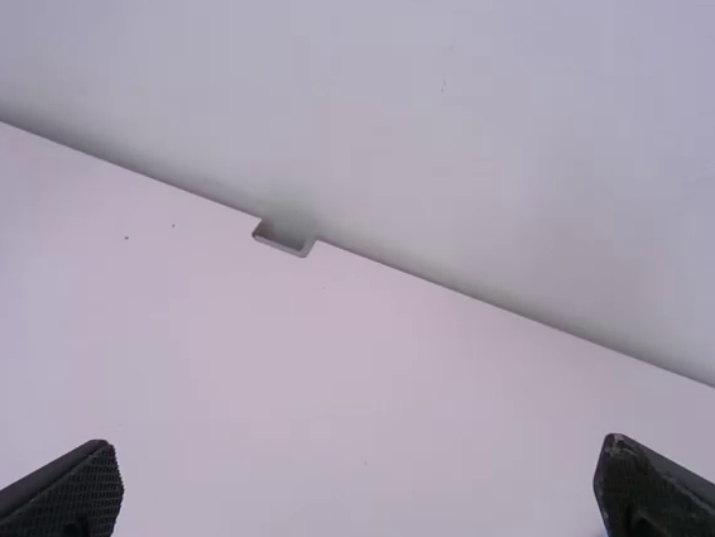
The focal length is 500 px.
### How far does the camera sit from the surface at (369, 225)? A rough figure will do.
53 cm

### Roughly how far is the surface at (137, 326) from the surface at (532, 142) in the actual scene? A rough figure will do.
37 cm

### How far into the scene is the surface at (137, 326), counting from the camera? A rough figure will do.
44 cm

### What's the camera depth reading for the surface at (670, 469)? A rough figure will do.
7 cm

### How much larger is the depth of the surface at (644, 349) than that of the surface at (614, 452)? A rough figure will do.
43 cm

